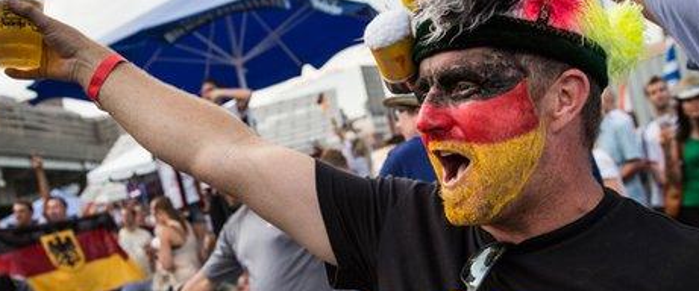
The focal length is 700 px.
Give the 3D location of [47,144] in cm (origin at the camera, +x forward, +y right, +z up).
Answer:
(3956, -1752, 5)

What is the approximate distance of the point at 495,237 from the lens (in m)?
1.51

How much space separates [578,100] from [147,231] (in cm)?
885

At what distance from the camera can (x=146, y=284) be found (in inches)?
335

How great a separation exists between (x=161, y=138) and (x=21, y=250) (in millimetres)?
7159

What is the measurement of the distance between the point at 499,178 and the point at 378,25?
1.48 feet

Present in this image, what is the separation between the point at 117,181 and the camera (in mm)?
17621

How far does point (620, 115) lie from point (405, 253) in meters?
4.93

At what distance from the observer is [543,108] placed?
1459mm

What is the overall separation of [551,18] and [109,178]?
17.6 meters

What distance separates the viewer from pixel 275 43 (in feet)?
26.4

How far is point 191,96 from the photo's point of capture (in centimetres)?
176

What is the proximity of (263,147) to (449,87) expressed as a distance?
502mm

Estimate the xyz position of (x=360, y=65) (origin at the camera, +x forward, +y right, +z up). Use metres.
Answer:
(23.48, 0.34, 2.67)

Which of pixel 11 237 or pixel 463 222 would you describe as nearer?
pixel 463 222

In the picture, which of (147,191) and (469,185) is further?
(147,191)

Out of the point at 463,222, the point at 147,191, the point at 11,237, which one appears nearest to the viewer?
the point at 463,222

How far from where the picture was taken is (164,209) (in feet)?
23.8

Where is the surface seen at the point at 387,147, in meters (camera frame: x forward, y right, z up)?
(6.18, 0.33, -0.02)

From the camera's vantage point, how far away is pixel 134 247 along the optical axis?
8.84 m

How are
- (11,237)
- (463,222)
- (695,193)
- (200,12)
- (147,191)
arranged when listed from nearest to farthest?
(463,222), (695,193), (200,12), (11,237), (147,191)

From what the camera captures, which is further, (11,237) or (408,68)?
(11,237)

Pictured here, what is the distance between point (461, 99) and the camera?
1450mm
